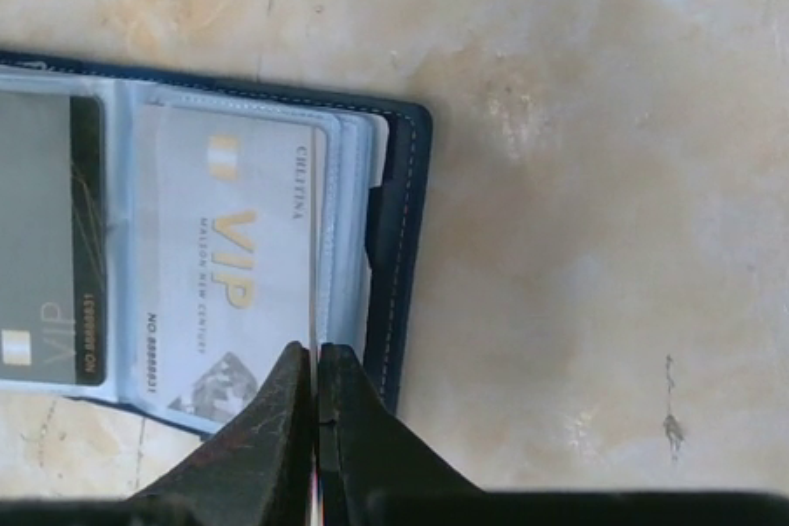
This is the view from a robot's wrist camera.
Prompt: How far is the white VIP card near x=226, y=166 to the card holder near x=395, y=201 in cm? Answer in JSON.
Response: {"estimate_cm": 4.4}

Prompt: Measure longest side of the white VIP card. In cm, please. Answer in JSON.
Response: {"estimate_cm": 8.7}

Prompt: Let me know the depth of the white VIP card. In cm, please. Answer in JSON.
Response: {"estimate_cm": 18.8}

